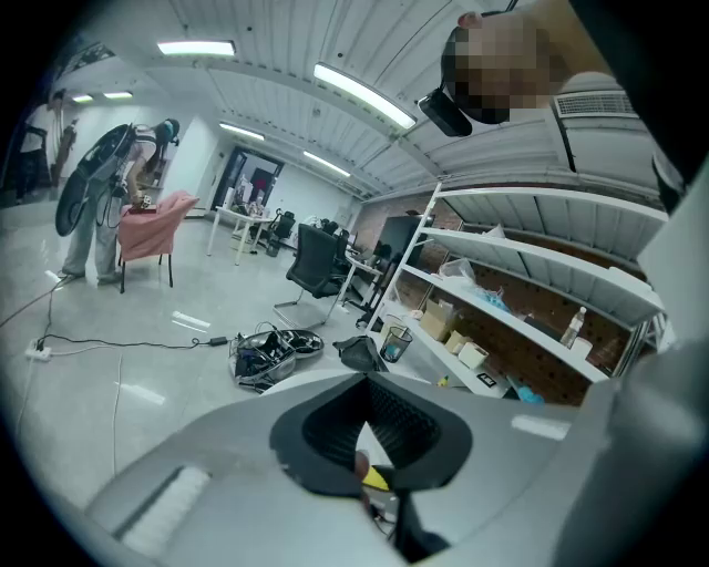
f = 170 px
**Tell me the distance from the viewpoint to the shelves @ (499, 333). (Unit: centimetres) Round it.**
112 centimetres.

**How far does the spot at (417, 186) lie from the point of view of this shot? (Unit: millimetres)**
2553 millimetres.

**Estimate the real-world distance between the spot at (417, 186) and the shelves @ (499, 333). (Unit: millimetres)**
2572 millimetres.

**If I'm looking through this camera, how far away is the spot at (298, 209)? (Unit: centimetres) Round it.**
422 centimetres.

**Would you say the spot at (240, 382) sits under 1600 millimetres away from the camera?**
Yep.

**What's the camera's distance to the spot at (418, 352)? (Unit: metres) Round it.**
1.73 metres.

